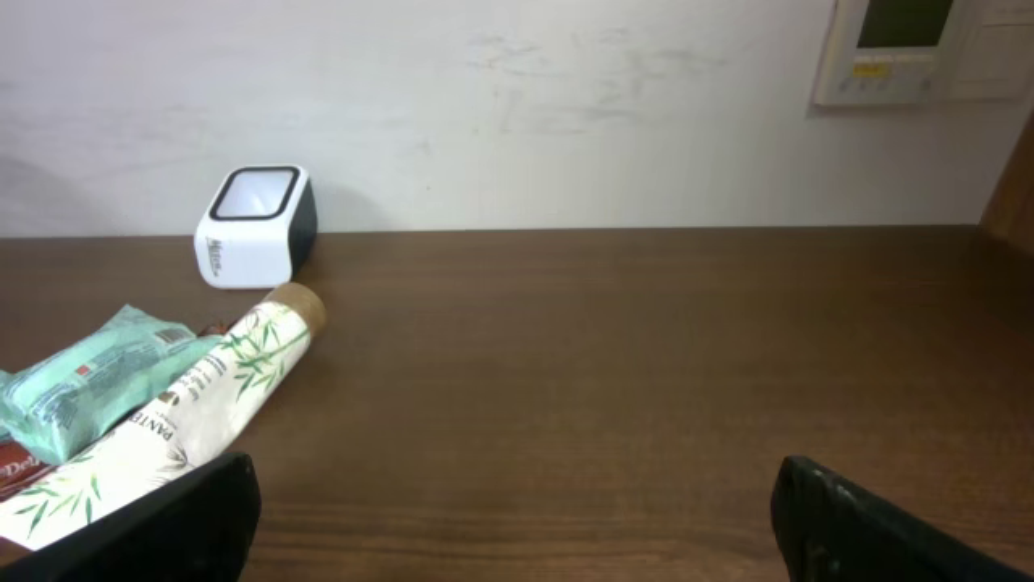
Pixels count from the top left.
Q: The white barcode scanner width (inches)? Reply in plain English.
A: The white barcode scanner is approximately 4.8 inches in width.
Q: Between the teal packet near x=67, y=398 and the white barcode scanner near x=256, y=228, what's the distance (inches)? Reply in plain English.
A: The white barcode scanner near x=256, y=228 lies at a distance from the teal packet near x=67, y=398 of about 9.3 inches.
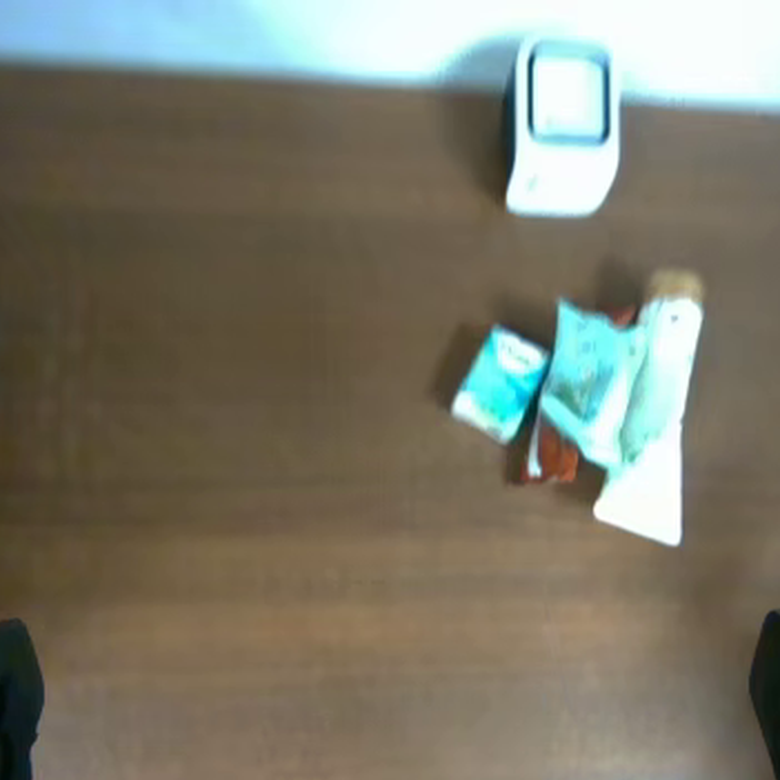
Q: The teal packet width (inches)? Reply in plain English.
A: The teal packet is approximately 2.0 inches in width.
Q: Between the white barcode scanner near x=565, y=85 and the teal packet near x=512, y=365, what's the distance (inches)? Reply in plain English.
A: The teal packet near x=512, y=365 lies at a distance from the white barcode scanner near x=565, y=85 of about 9.7 inches.
